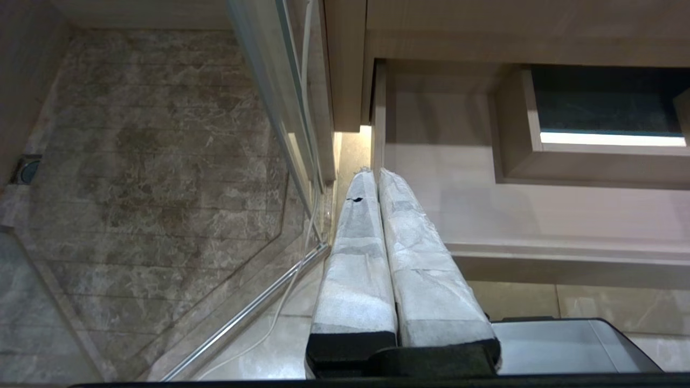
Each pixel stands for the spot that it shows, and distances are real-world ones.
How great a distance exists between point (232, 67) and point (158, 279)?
0.726 ft

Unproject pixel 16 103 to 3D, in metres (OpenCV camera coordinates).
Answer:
(-0.307, -0.089, 0.324)

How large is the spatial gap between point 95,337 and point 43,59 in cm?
27.9

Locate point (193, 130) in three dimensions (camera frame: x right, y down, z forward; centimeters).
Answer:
(-14.7, -6.7, 33.8)

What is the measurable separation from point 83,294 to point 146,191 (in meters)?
0.10

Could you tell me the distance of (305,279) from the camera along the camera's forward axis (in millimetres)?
298

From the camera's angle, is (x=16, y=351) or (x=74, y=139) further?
(x=74, y=139)

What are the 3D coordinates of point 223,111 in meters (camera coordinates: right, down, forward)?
(-0.120, -0.086, 0.347)

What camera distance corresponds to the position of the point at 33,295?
28.3 cm

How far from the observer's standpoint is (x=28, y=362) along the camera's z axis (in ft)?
0.87

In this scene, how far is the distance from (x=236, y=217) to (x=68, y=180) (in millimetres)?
163

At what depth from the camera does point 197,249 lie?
299 millimetres

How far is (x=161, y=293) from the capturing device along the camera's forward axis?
0.938 feet

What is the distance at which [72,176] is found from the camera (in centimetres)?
32.0

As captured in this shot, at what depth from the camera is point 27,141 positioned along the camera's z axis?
333 millimetres

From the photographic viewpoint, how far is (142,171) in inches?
12.69

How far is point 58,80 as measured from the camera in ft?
1.17

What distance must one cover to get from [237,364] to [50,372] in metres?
0.14

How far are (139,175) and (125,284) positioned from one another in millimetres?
98
